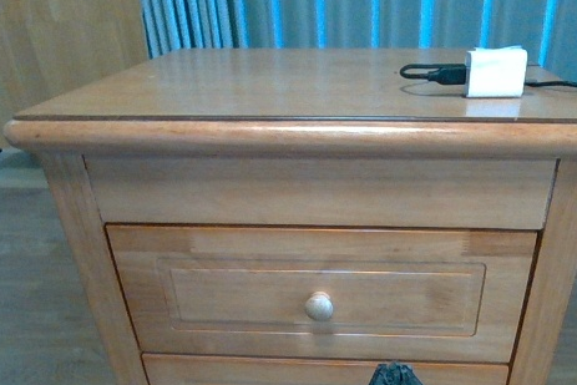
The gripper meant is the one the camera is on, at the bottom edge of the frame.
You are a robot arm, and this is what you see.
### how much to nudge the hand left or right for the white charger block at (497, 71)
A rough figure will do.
Right 123 millimeters.

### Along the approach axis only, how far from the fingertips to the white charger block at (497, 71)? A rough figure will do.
About 365 millimeters.

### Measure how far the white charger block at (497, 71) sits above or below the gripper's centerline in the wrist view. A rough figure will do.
Up 3 millimeters.

